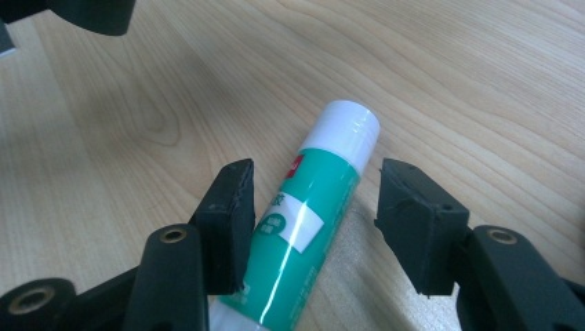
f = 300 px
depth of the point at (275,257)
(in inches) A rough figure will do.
around 3 inches

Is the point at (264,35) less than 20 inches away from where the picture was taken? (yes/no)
yes

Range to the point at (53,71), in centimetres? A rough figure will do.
around 18 centimetres

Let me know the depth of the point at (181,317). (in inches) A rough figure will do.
around 2 inches

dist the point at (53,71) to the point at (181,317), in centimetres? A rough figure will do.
around 20 centimetres

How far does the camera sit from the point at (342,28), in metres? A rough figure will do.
around 0.18 metres

